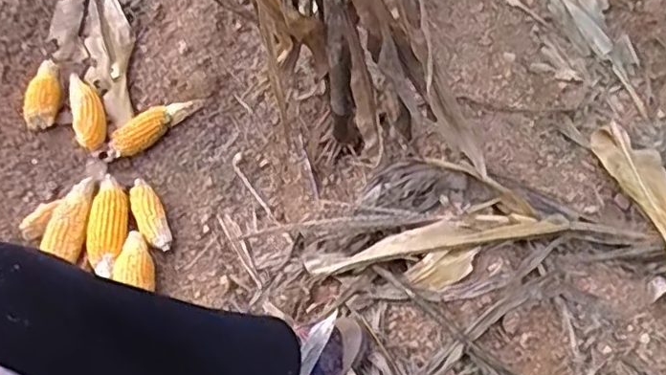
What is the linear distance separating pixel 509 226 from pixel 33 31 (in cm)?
85.2

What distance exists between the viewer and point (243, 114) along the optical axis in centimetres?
94.6

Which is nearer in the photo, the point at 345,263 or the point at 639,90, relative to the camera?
the point at 345,263

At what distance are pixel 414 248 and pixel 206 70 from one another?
17.77 inches

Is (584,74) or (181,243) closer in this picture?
(181,243)

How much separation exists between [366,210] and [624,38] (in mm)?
585

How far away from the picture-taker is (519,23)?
42.68 inches

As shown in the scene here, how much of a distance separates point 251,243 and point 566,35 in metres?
0.65

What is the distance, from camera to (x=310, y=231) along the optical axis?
0.80 m

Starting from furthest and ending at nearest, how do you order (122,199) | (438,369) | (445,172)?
1. (122,199)
2. (445,172)
3. (438,369)

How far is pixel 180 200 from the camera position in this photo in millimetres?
901

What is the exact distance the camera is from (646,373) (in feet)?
2.38

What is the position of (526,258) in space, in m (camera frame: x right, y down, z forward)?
(0.237, 0.087, 0.781)

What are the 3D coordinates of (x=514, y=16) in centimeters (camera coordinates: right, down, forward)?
(31.0, -29.2, 109.1)

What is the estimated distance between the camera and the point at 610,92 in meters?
1.00

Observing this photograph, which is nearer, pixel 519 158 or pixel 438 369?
pixel 438 369

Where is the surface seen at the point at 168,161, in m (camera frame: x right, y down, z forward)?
(-0.242, -0.039, 0.937)

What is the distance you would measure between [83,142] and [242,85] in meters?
0.25

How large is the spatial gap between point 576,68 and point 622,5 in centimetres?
16.0

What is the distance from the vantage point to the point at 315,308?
2.541 ft

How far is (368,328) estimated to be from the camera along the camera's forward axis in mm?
724

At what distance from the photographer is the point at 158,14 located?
3.603ft

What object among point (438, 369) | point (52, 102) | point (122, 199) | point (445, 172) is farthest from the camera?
point (52, 102)
